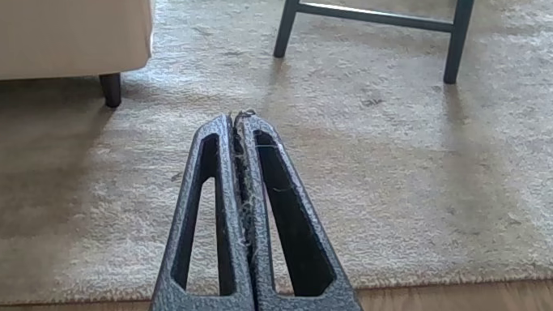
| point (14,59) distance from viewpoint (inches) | 34.9 |
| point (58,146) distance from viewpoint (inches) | 39.3 |
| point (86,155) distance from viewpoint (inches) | 38.9 |
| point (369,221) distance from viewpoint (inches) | 37.1 |
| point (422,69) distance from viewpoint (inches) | 48.5 |
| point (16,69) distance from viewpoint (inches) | 35.6 |
